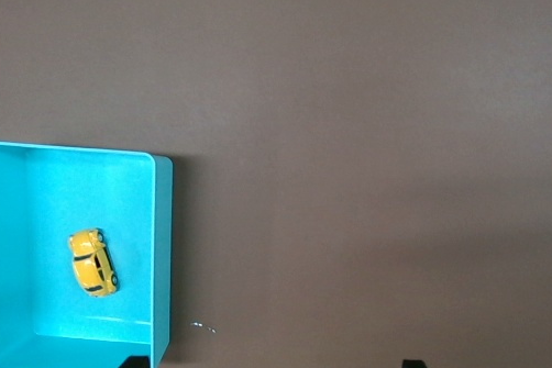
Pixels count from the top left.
I'd like the real length of the car, please. 10.3 centimetres
What's the depth of the scrap in this frame? 68.2 centimetres
How far is the bin at (163, 253) located from the car at (94, 263)? 11.4 centimetres
Let me know the depth of the bin. 61.6 centimetres
